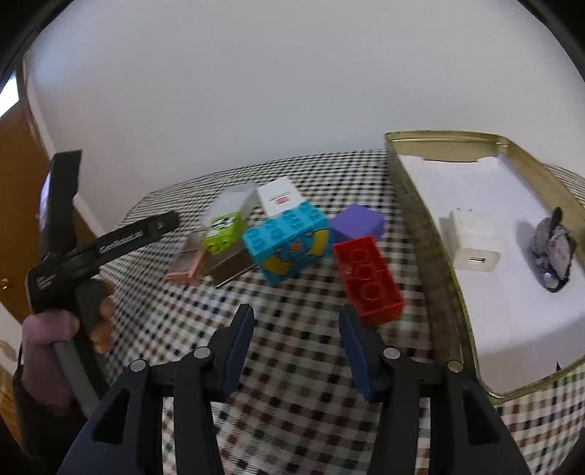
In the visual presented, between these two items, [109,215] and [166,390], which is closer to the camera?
[166,390]

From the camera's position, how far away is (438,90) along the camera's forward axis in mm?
210

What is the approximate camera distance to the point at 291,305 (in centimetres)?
15.4

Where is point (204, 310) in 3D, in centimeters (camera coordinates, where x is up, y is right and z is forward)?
(-5.1, -7.2, 17.0)

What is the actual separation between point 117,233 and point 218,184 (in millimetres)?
264

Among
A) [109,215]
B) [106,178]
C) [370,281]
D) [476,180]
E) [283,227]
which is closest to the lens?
[370,281]

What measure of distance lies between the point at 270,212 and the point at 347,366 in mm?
139

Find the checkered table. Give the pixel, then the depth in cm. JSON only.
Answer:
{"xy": [293, 420], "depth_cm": 9.6}

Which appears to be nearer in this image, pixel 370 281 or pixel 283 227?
pixel 370 281

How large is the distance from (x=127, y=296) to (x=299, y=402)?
0.763 feet

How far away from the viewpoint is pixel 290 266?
0.540 feet

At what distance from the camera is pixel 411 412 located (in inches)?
1.67

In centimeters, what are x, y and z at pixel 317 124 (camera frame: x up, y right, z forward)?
(19.7, 4.0, 31.9)

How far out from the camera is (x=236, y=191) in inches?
10.54

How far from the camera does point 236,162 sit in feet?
1.365

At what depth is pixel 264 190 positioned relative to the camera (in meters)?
0.228

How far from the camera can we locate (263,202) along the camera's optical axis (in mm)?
211

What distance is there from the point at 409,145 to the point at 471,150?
0.097 metres
